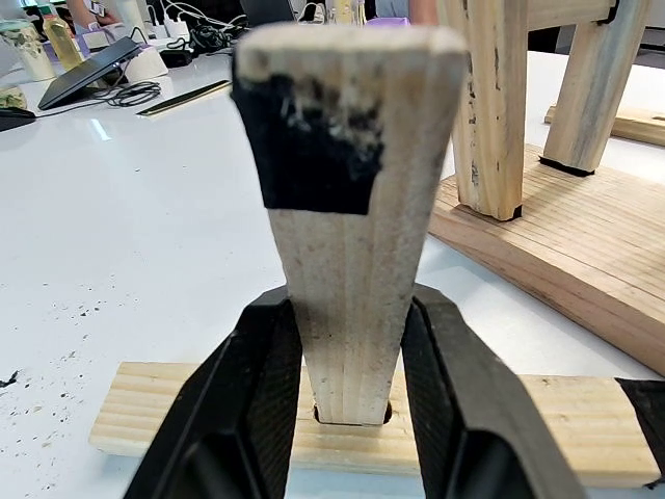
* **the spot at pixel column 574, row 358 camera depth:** 14.9 cm
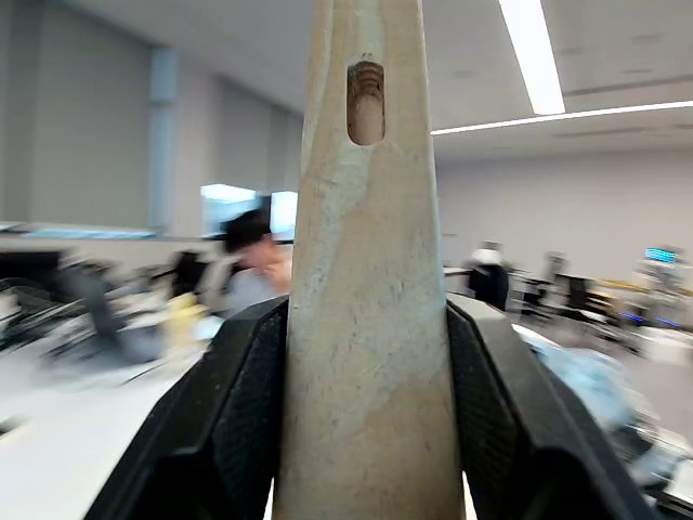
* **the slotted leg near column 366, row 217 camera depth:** 8.3 cm
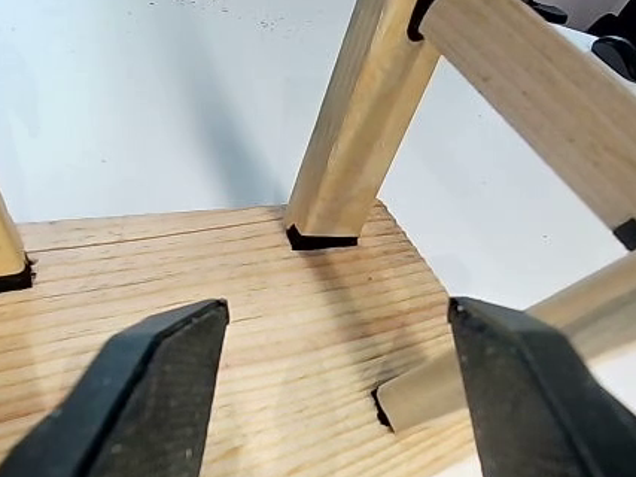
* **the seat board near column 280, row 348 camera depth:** 17.6 cm
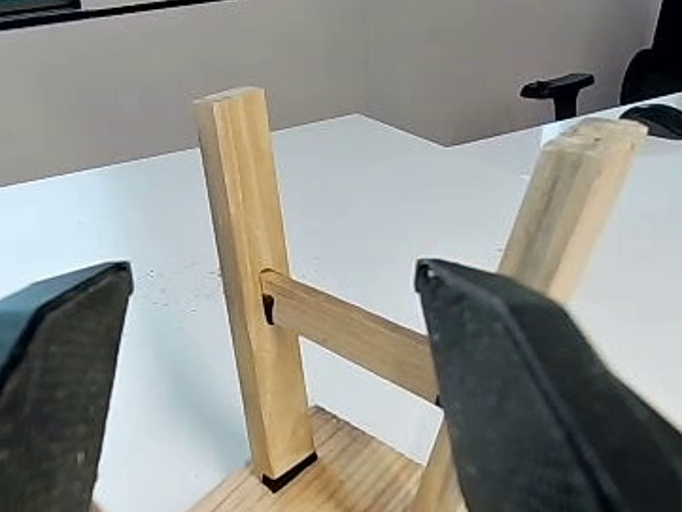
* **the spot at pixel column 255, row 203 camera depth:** 24.2 cm
